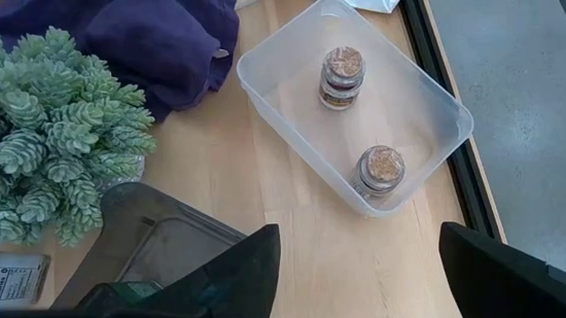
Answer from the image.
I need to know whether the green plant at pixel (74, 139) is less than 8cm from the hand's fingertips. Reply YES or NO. NO
